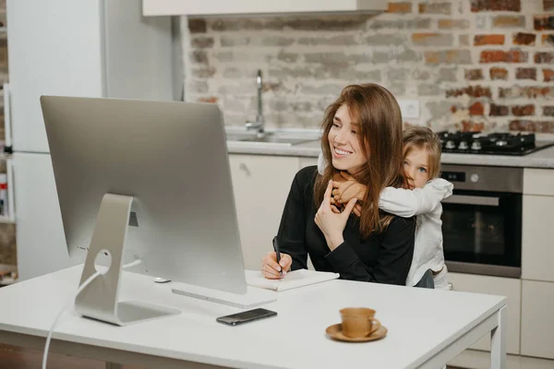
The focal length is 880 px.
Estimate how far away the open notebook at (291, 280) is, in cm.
238.5
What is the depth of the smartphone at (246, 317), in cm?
204.9
